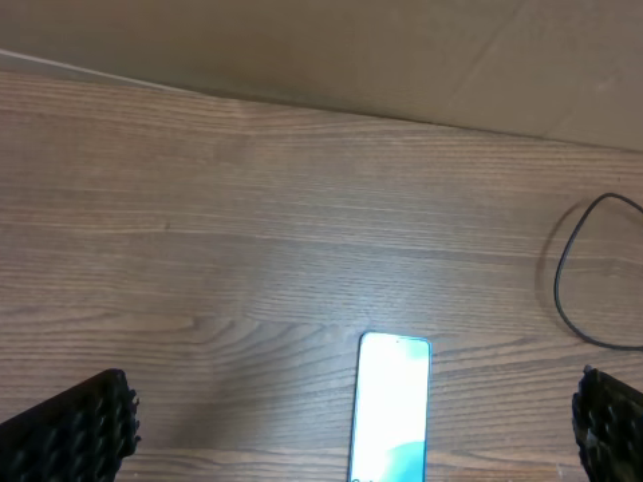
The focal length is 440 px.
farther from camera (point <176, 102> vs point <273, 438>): point <176, 102>
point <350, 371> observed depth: 18 in
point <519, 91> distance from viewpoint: 18 in
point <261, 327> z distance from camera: 18 in
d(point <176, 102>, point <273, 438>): 15 in
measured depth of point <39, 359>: 17 in
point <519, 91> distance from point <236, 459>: 19 in
